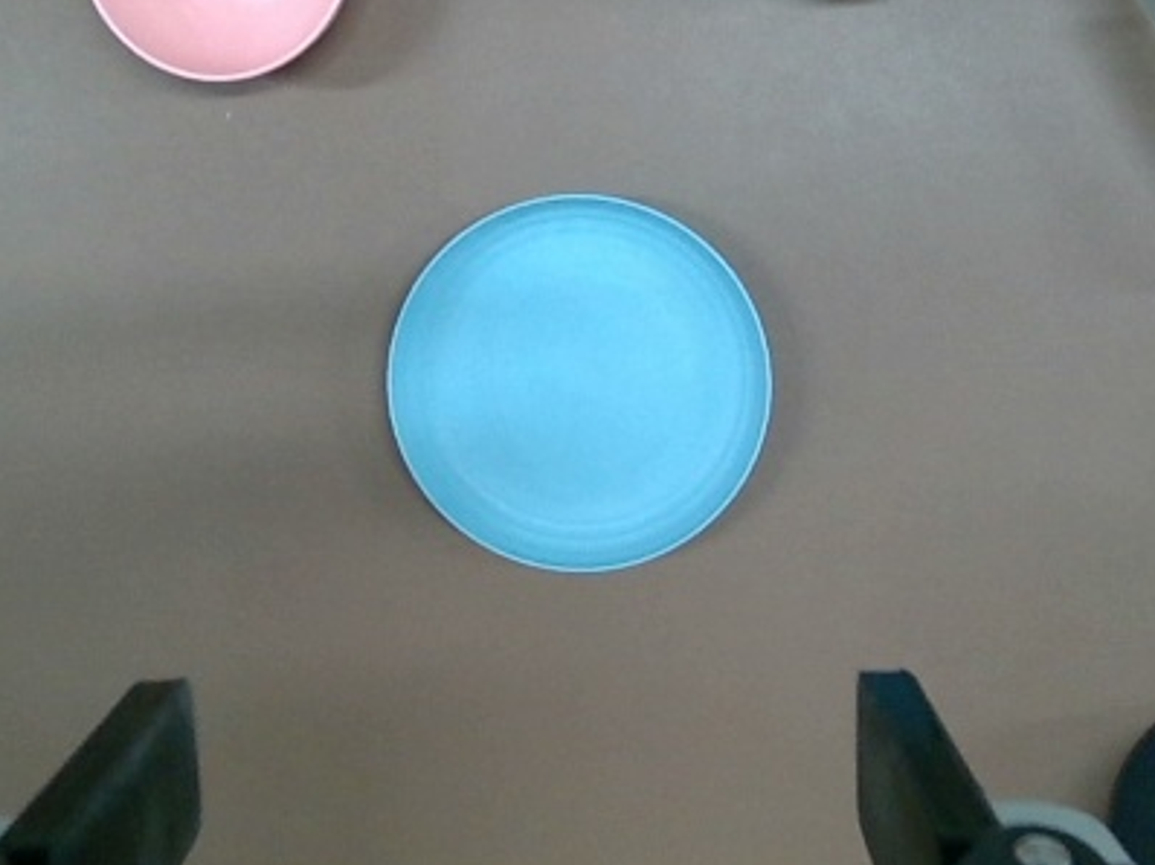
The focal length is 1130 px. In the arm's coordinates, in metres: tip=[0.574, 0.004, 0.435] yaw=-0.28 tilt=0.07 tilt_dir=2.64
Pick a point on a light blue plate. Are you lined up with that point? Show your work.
Light blue plate: at (581, 381)
Going straight down, the gripper lands at: (633, 311)
Offset right in the image ≈ -0.028 m
Offset up in the image ≈ -0.037 m
Image right, in the arm's axes = (cos(yaw), sin(yaw)) = (cos(-0.28), sin(-0.28)) = (0.961, -0.276)
Image up, in the arm's axes = (-sin(yaw), cos(yaw)) = (0.276, 0.961)
Move = offset right * image right + offset up * image up = -0.028 * (0.961, -0.276) + (-0.037) * (0.276, 0.961) = (-0.037, -0.028) m
New position = tip + move = (0.574, 0.004) + (-0.037, -0.028) = (0.537, -0.024) m
Distance to move = sqrt((-0.037)^2 + (-0.028)^2) = 0.046 m
Lined up (within 0.02 m)? 0.046 >= 0.02, so no
